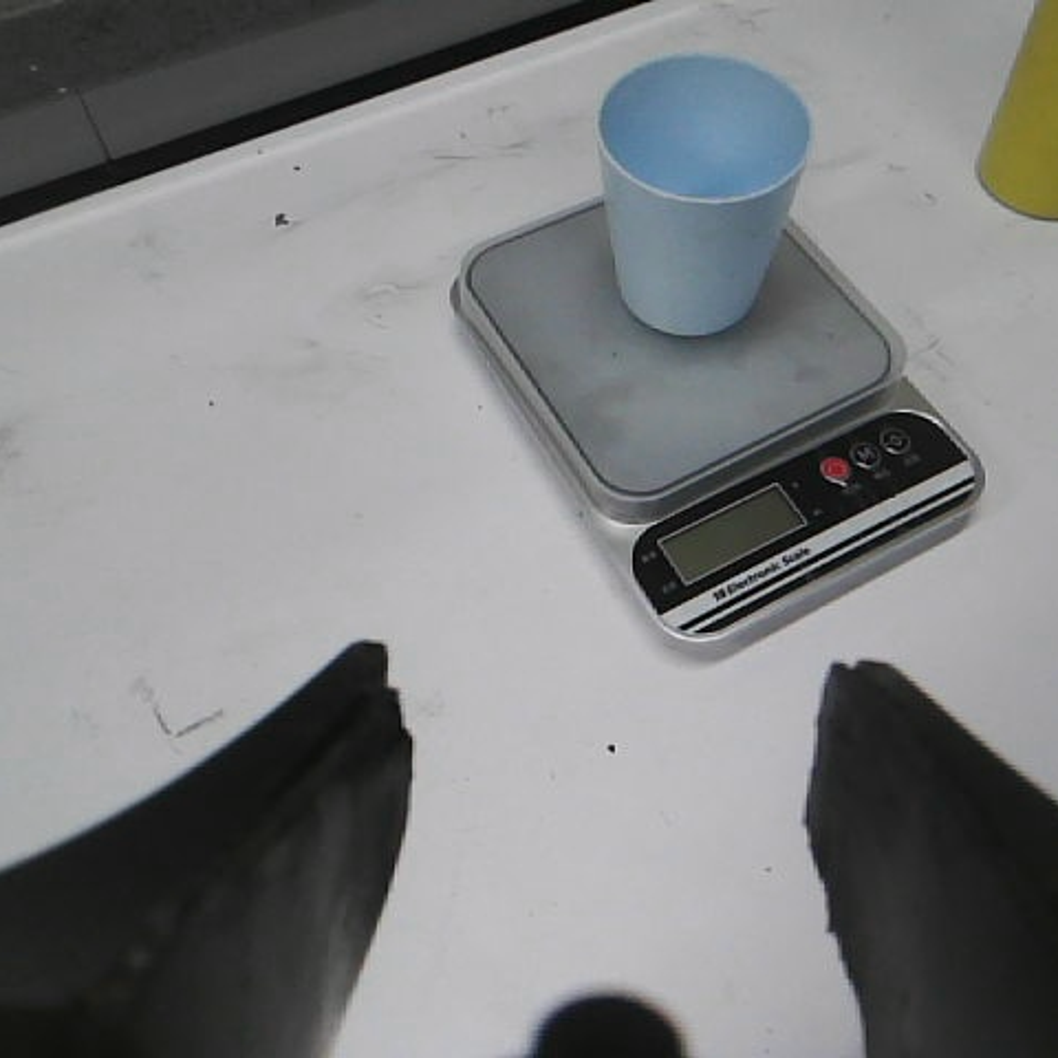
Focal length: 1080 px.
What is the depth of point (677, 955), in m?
0.339
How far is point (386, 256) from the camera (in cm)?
50.2
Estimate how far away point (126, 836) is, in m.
0.077
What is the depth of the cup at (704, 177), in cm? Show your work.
True size ≈ 10.1 cm
Opposite edges: (704, 56), (704, 333)
Size in the image = 333 - 56 = 277 px
Depth = focal length × true size / size in the image = 1080 × 10.1 / 277 = 39.4 cm
